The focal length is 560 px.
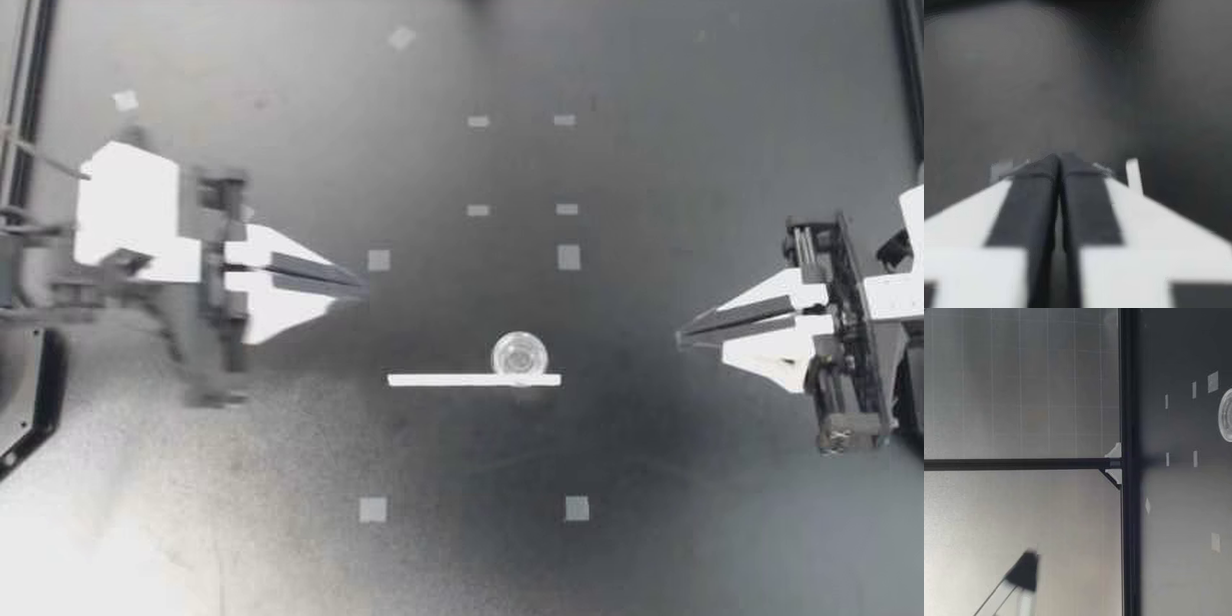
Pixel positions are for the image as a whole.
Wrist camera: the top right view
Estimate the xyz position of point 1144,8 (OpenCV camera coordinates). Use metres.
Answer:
(0.069, -0.152, 0.592)

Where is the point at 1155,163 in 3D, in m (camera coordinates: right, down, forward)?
(0.058, 0.007, 0.428)

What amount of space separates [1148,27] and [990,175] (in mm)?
230

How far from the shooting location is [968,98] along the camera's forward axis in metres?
0.539

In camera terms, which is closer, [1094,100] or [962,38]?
[1094,100]

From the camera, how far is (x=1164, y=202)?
40.0 cm

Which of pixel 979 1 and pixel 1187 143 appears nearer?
pixel 1187 143

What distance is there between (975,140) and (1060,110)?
0.079 meters

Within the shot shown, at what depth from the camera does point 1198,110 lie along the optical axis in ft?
1.510

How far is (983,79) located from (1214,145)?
0.246 m

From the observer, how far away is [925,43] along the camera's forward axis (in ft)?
2.089

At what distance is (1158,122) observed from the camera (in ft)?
1.510

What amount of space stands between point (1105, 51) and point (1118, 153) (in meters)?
0.143

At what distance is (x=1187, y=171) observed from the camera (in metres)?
0.416

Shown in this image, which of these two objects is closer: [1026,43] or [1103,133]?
[1103,133]

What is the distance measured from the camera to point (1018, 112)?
507 mm

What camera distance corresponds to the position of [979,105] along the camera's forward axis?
1.731 feet

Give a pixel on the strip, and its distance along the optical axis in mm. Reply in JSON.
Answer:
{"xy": [1132, 171], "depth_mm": 423}
